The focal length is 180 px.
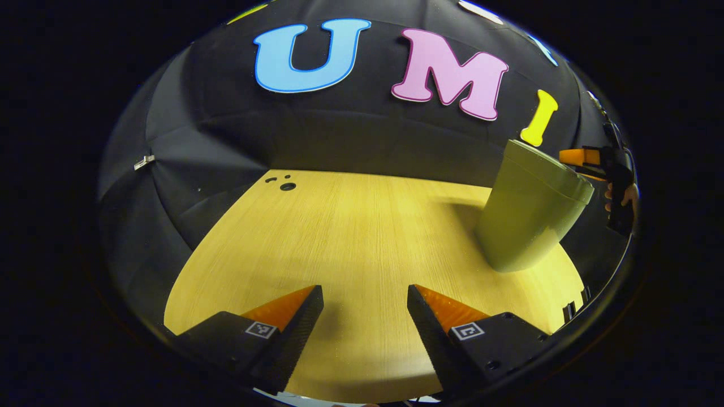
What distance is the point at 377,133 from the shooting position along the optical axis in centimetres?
50.9

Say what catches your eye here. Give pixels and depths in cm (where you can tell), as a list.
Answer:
- bin (529, 217)
- wooden tabletop (350, 237): 40.5 cm

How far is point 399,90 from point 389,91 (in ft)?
0.094

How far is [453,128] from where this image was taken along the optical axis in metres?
0.464

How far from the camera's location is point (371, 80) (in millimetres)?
375

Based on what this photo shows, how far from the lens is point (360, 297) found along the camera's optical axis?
0.917 ft

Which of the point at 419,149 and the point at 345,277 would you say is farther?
the point at 419,149

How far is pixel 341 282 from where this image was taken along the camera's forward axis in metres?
0.301

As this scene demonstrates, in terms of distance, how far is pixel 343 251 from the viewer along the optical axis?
0.368 m

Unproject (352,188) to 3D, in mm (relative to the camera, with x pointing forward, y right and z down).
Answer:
(603, -33, -83)

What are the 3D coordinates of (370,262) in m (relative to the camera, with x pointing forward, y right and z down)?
(0.349, 0.015, 0.118)

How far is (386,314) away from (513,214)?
13.03 inches

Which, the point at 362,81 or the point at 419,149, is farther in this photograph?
the point at 419,149

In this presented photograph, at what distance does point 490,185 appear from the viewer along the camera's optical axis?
2.022 ft

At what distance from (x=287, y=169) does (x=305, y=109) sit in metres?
0.279

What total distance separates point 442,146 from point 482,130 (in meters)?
0.160

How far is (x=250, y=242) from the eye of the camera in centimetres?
35.5

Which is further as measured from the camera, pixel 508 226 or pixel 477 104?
pixel 477 104
